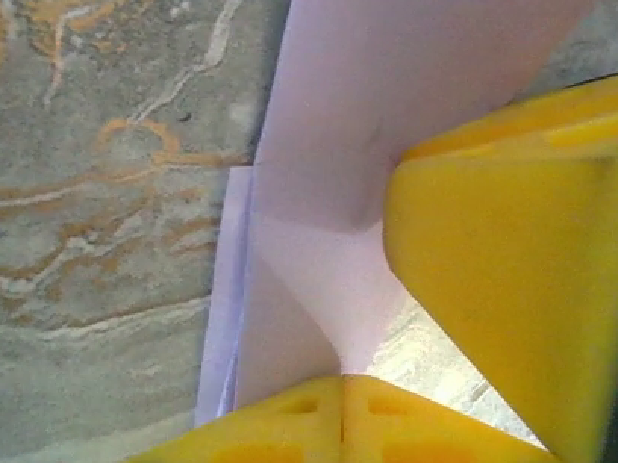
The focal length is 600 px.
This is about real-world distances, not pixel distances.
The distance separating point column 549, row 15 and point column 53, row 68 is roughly 83 millimetres.
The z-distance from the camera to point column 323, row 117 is 81 millimetres.
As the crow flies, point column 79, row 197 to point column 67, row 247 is 6 millimetres.
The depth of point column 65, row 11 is 59 millimetres.
